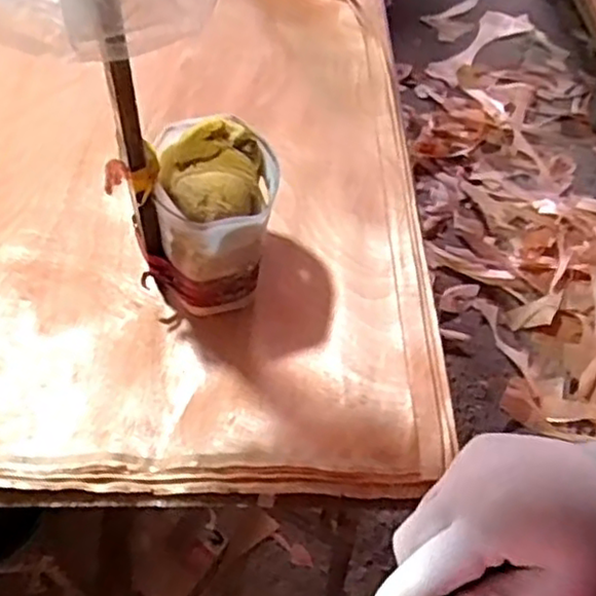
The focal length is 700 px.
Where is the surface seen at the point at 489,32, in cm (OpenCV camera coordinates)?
(62.0, -86.0, 228.9)

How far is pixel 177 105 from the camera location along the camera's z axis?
0.853m

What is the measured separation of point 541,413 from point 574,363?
0.473 feet

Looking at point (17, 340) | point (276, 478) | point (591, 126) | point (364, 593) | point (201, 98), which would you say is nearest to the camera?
point (276, 478)

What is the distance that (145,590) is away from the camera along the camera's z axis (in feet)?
4.114

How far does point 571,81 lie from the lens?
2147mm

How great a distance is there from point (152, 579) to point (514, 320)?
966 millimetres

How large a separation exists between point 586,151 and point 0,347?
1.779m

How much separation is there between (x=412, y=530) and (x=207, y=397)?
0.320 metres

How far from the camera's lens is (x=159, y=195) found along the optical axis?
557 mm

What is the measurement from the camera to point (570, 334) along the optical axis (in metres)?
1.597

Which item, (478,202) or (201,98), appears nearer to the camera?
(201,98)

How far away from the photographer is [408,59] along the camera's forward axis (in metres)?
2.176

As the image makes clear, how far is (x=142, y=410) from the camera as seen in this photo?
610 millimetres

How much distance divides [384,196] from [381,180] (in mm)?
23

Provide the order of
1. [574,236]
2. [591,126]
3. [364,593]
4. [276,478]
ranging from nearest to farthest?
1. [276,478]
2. [364,593]
3. [574,236]
4. [591,126]

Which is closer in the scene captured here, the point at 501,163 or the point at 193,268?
the point at 193,268

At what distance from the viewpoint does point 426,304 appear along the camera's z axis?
70.8 cm

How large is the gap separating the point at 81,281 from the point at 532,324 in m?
1.191

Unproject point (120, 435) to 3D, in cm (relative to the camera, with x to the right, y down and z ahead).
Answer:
(-15.1, 11.6, 59.3)

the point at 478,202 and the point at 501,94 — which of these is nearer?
the point at 478,202

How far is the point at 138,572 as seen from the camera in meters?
1.255

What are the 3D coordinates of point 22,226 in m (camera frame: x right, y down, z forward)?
(-0.285, -0.074, 0.721)
